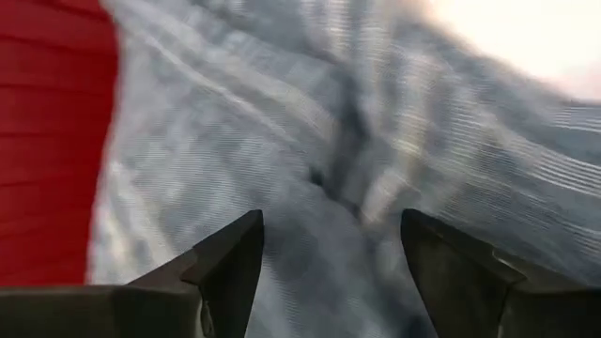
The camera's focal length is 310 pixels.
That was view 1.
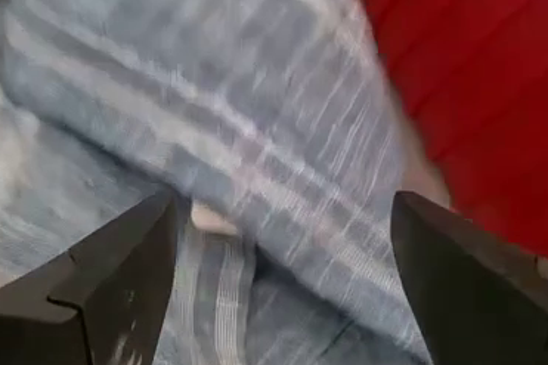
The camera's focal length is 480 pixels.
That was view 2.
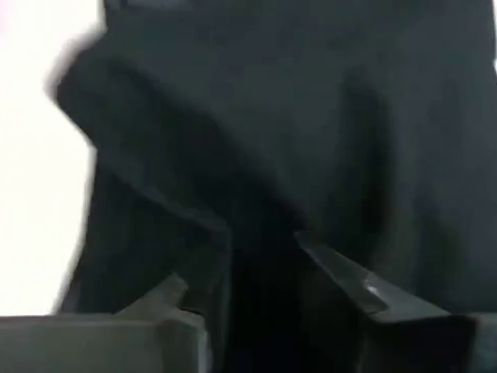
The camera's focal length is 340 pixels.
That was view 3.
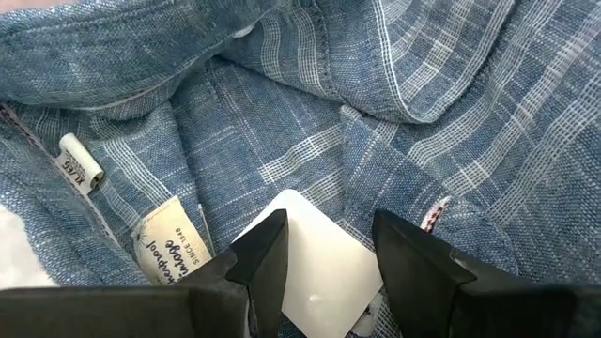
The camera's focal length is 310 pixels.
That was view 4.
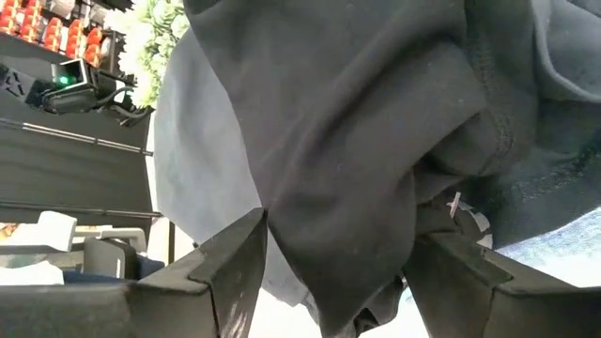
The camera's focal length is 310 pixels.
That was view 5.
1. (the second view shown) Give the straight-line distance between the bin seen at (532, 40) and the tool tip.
16.0 cm, roughly.
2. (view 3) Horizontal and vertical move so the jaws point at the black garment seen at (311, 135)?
The offset is 2.0 cm to the right and 3.2 cm up.
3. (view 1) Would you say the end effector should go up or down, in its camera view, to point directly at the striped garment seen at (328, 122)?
Direction: up.
